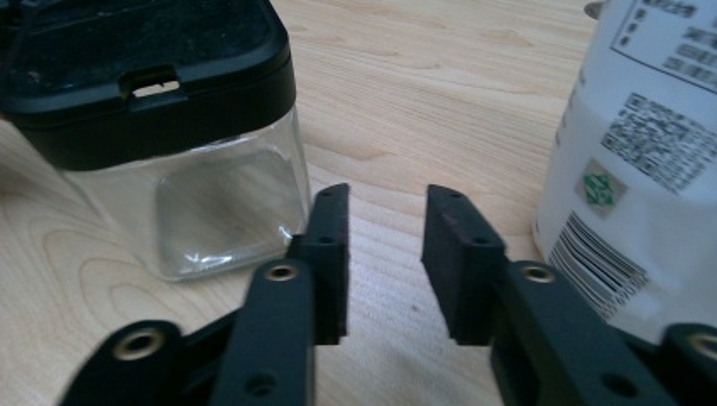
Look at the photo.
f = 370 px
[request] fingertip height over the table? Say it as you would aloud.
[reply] Four centimetres
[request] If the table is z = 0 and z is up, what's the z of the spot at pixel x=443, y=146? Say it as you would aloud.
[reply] Zero centimetres
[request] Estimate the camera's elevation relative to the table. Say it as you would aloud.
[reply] Thirteen centimetres
